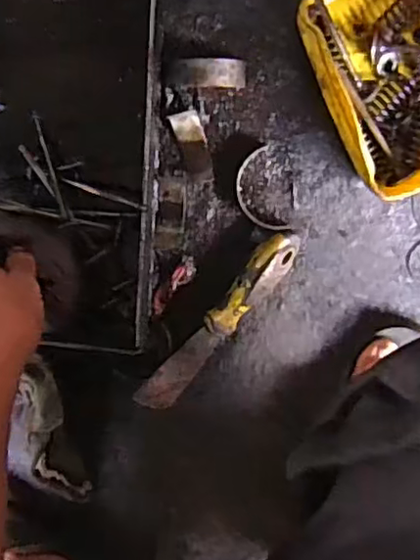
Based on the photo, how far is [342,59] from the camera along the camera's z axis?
0.49m

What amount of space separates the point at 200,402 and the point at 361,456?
343 millimetres

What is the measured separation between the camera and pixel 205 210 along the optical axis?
0.56 m

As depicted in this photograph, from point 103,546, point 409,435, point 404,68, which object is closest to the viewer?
point 409,435

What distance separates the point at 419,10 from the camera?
19.75 inches

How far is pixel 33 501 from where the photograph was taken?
61.6cm

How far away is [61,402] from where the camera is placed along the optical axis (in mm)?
555

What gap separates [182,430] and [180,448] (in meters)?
0.02

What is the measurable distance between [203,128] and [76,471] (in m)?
0.33

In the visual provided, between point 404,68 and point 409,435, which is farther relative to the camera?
point 404,68

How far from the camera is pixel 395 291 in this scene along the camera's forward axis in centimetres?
56.6

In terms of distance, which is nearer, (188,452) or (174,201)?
(174,201)

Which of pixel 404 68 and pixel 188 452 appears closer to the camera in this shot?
pixel 404 68

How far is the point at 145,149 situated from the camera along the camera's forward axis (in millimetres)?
484

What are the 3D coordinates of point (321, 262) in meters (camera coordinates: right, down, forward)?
(0.098, -0.016, 0.562)

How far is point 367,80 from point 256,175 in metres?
0.12

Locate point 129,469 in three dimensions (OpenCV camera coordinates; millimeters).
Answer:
(-78, 179, 616)

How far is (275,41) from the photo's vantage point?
0.52m

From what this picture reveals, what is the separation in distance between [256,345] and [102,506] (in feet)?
0.73

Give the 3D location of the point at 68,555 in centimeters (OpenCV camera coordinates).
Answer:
(-13.8, 26.5, 62.8)

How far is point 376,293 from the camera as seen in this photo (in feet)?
1.86

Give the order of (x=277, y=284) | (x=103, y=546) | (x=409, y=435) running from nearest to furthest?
(x=409, y=435) < (x=277, y=284) < (x=103, y=546)

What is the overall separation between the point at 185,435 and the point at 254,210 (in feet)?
0.72
